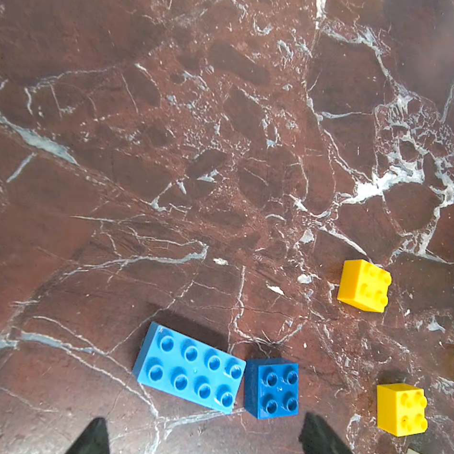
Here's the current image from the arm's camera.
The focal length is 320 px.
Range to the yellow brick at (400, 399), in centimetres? 25.7
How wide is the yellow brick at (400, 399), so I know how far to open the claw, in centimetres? 3.6
